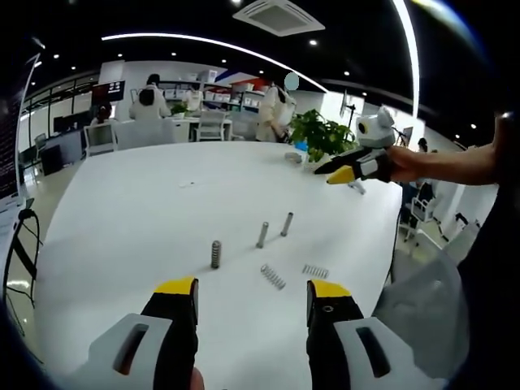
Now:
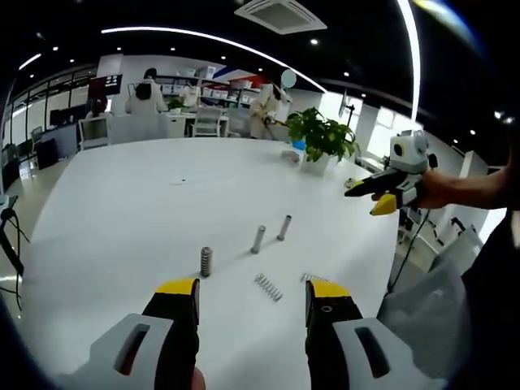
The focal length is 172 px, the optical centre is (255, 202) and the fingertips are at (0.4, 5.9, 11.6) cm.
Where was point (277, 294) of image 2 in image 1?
[281, 283]
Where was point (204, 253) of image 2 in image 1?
[214, 246]
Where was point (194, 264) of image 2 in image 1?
[205, 257]
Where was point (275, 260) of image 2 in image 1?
[279, 254]
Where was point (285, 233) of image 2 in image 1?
[288, 229]
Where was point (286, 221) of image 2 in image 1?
[288, 218]
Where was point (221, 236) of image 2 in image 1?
[228, 232]
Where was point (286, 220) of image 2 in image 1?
[288, 217]
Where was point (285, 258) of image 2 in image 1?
[288, 252]
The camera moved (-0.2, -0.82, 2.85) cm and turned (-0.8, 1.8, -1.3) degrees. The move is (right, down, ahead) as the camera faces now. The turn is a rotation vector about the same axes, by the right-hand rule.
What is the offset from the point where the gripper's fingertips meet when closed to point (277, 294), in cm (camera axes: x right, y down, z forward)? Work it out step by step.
Match in image 1: (281, 283)
Lens distortion: too large to triangulate
Depth by eye ≈ 23.7 cm
Right of the camera ≈ 3.4 cm
Down from the camera ≈ 14.3 cm
From the fingertips = (right, down, depth) − fingertips = (3.4, 14.3, 23.7) − (0.4, 5.9, 11.6) = (3.0, 8.4, 12.1) cm
If I closed now, would that point be between the fingertips? no
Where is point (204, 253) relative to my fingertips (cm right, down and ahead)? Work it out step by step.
Match in image 1: (214, 246)
Lens distortion: too large to triangulate
Depth by eye ≈ 21.4 cm
Right of the camera ≈ -6.8 cm
Down from the camera ≈ 6.9 cm
From the fingertips = (right, down, depth) − fingertips = (-6.8, 6.9, 21.4) − (0.4, 5.9, 11.6) = (-7.2, 1.0, 9.8) cm
If I closed now, would that point be between the fingertips? no
